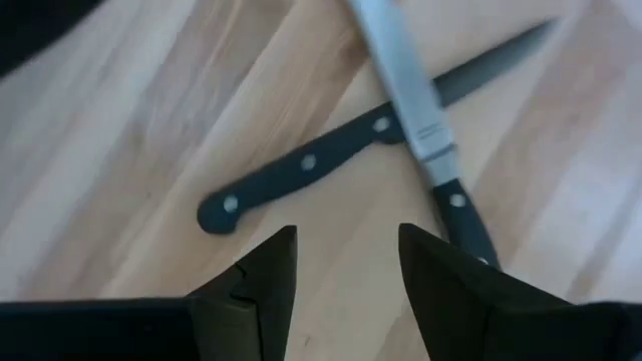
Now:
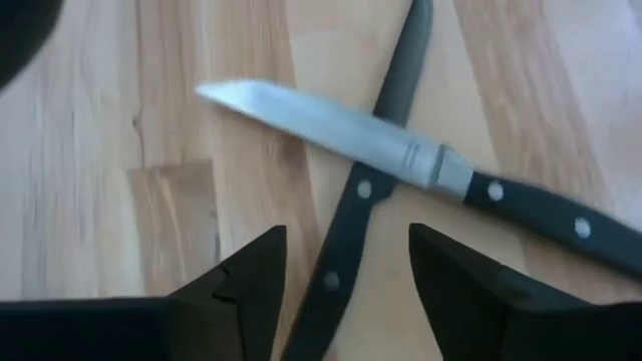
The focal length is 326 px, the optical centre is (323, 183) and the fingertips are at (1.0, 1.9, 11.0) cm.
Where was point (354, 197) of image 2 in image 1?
[369, 123]
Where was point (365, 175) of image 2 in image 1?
[389, 116]
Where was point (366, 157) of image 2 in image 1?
[401, 107]
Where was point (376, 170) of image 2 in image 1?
[397, 120]
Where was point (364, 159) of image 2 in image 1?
[398, 107]
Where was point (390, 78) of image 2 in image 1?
[466, 67]
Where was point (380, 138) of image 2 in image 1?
[421, 101]
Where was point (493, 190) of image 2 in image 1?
[455, 198]
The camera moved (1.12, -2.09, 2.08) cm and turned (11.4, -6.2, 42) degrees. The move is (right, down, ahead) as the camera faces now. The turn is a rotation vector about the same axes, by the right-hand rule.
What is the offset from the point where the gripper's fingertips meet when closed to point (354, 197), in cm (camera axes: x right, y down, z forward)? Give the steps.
In image 1: (369, 123)
Lens distortion: small
Corrected for the turn = (369, 123) rotated by (-11.4, 6.2, -42) degrees = (372, 155)
Disparity in y = 155 - 197 = -42 px
Pixels from centre = 155 - 183 = -28 px
Depth = (focal length * move down - pixels from centre * move ahead) / disparity = (326 * (-2.09) - (-28) * 2.08) / (-42) = (-681.34 - (-58.24)) / (-42) = -623.1 / (-42) = 14.8 cm
Right of the camera = (x - centre x) * depth / focal length = (354 - 323) * 14.8 / 326 = 1.4 cm
Down from the camera = (y - centre y) * depth / focal length = (197 - 183) * 14.8 / 326 = 0.6 cm
Offset = (right, down, depth) - fingertips = (1.4, 0.6, 14.8) - (1.0, 1.9, 11.0) = (0.4, -1.3, 3.8) cm
Would the fingertips close on that exact spot? no
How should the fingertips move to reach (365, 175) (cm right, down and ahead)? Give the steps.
In image 1: (389, 116)
Lens distortion: small
Corrected for the turn = (389, 116) rotated by (-11.4, 6.2, -42) degrees = (382, 137)
Disparity in y = 137 - 175 = -38 px
Pixels from centre = 137 - 183 = -46 px
Depth = (focal length * move down - pixels from centre * move ahead) / disparity = (326 * (-2.09) - (-46) * 2.08) / (-38) = (-681.34 - (-95.68)) / (-38) = -585.66 / (-38) = 15.4 cm
Right of the camera = (x - centre x) * depth / focal length = (365 - 323) * 15.4 / 326 = 2.0 cm
Down from the camera = (y - centre y) * depth / focal length = (175 - 183) * 15.4 / 326 = -0.4 cm
Offset = (right, down, depth) - fingertips = (2.0, -0.4, 15.4) - (1.0, 1.9, 11.0) = (1.0, -2.3, 4.4) cm
Would the fingertips close on that exact spot? no
